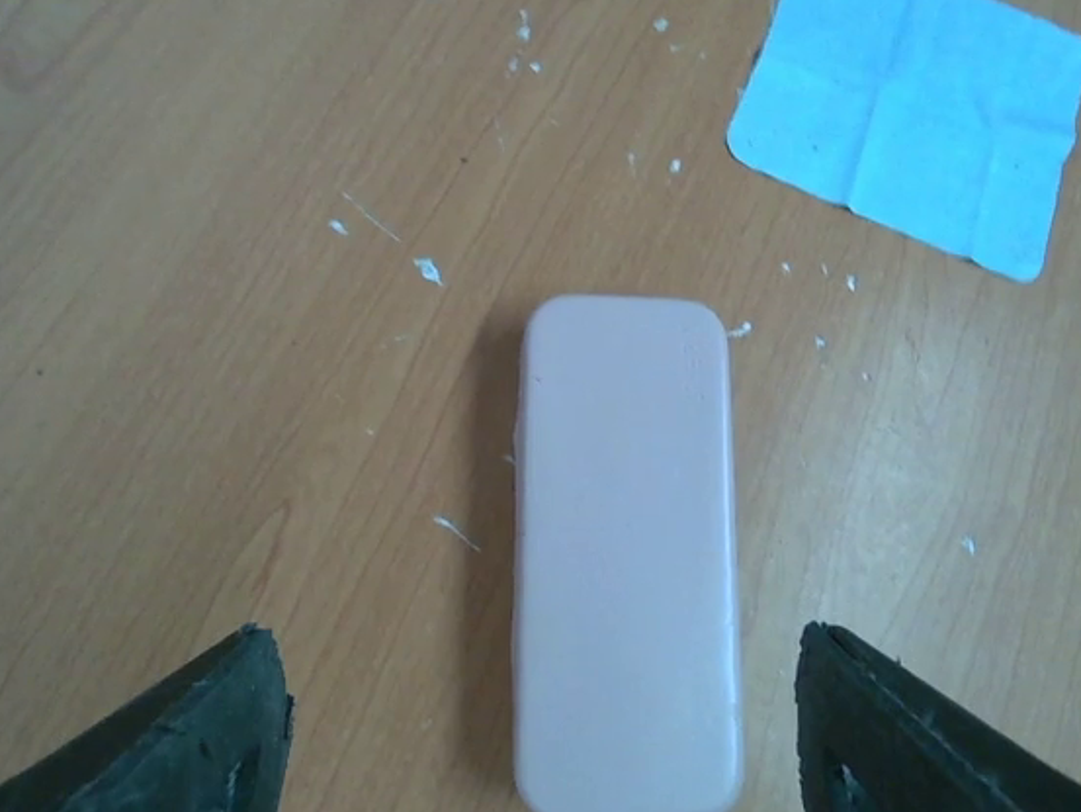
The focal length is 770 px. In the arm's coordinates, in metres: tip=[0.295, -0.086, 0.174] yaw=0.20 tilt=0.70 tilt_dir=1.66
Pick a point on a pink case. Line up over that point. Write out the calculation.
Pink case: pixel (628, 699)
Spot straight below the gripper: (494, 633)
Error right in the picture: about 0.038 m
Error up in the picture: about -0.017 m
Picture right, in the arm's axes = (cos(yaw), sin(yaw)) = (cos(0.20), sin(0.20)) = (0.980, 0.199)
Picture up, in the arm's axes = (-sin(yaw), cos(yaw)) = (-0.199, 0.980)
Move = error right * picture right + error up * picture up = 0.038 * (0.980, 0.199) + (-0.017) * (-0.199, 0.980) = (0.041, -0.009) m
Goal = tip + move = (0.295, -0.086) + (0.041, -0.009) = (0.336, -0.095) m
Distance to move = sqrt(0.041^2 + (-0.009)^2) = 0.042 m
Lined up before the move (within 0.02 m)? 0.042 >= 0.02, so no
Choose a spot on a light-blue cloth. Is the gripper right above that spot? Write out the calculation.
Light-blue cloth: pixel (908, 100)
Spot straight below the gripper: (494, 633)
Error right in the picture: about 0.177 m
Error up in the picture: about 0.219 m
Picture right, in the arm's axes = (cos(yaw), sin(yaw)) = (cos(0.20), sin(0.20)) = (0.980, 0.199)
Picture up, in the arm's axes = (-sin(yaw), cos(yaw)) = (-0.199, 0.980)
Move = error right * picture right + error up * picture up = 0.177 * (0.980, 0.199) + 0.219 * (-0.199, 0.980) = (0.130, 0.250) m
Goal = tip + move = (0.295, -0.086) + (0.130, 0.250) = (0.425, 0.164) m
Distance to move = sqrt(0.130^2 + 0.250^2) = 0.282 m
Lined up (within 0.02 m)? 0.282 >= 0.02, so no
